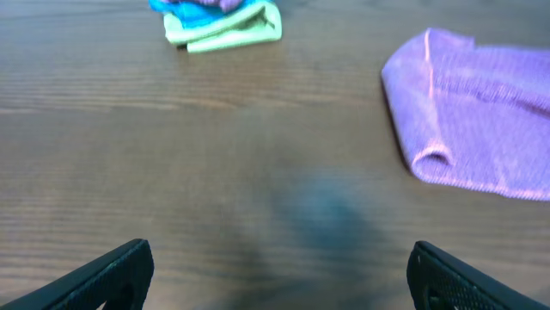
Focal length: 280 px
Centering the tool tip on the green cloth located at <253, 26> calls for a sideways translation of 0.033 meters left.
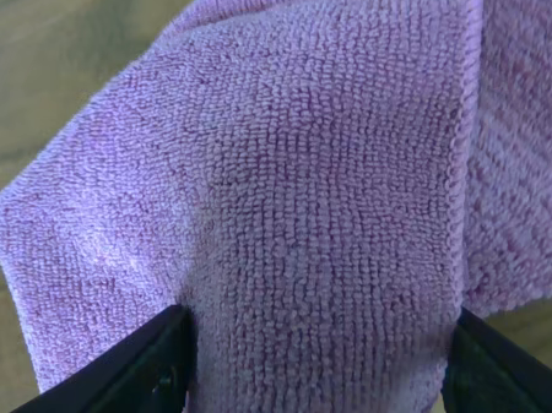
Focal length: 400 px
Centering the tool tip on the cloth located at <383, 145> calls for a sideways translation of 0.017 meters right.
